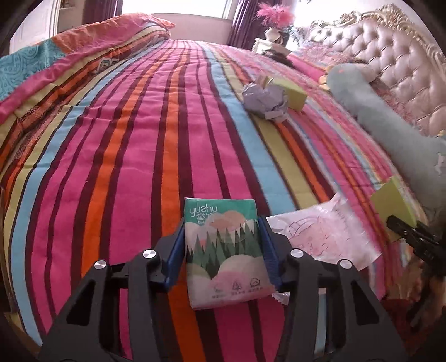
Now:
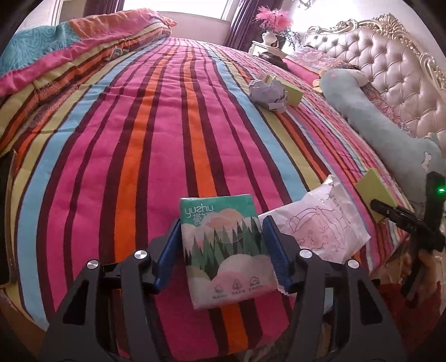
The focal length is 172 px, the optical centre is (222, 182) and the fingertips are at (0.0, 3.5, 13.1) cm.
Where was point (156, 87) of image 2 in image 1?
[135, 103]
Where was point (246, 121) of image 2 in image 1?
[235, 138]
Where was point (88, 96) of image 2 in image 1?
[67, 121]
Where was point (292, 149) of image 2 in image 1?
[290, 168]
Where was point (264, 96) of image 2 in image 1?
[259, 103]
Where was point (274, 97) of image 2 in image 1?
[271, 104]
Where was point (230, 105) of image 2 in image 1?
[219, 118]
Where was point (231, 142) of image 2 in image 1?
[211, 171]
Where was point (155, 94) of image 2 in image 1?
[132, 114]
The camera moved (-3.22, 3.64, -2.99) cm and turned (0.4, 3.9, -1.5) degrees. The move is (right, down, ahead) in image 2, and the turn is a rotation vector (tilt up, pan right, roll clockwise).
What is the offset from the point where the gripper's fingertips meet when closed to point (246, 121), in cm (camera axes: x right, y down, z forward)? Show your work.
Same point in image 1: (235, 138)
Lens distortion: small
Corrected for the turn = (235, 138) rotated by (-0.4, -3.9, 1.5) degrees = (224, 140)
Disparity in x = 224 - 246 = -22 px
Pixels from centre = 224 - 222 = 2 px
Depth = (focal length · move right - pixels from centre · move ahead) / disparity = (172 · (-3.22) - 2 · (-2.99)) / (-22) = (-553.84 - (-5.98)) / (-22) = -547.86 / (-22) = 24.9 cm
Right of the camera ≈ 3.6 cm
Down from the camera ≈ -9.3 cm
From the fingertips = (right, down, depth) - fingertips = (3.6, -9.3, 24.9) - (0.0, 3.5, 13.1) = (3.6, -12.8, 11.8) cm
Is that point where the fingertips would close? no
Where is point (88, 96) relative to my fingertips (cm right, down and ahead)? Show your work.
Same point in image 1: (67, 121)
Lens distortion: too large to triangulate
Depth by eye ≈ 17.8 cm
Right of the camera ≈ -20.5 cm
Down from the camera ≈ -13.1 cm
From the fingertips = (right, down, depth) - fingertips = (-20.5, -13.1, 17.8) - (0.0, 3.5, 13.1) = (-20.5, -16.6, 4.7) cm
Is that point where the fingertips would close? no
